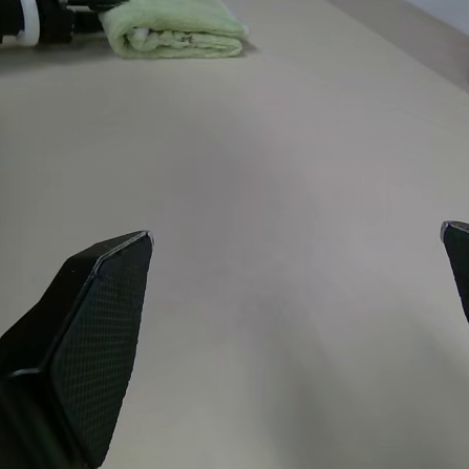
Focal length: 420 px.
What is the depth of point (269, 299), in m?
0.23
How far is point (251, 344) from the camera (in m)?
0.21
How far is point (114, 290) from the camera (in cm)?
7.6
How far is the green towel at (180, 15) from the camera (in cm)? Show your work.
Real span ~ 15.0 cm
Edge pixels: (100, 15), (233, 15)
Span in the image = 233 - 100 = 133 px
Distance from the camera = focal length * real span / span in the image = 420 * 15.0 / 133 = 47.4 cm
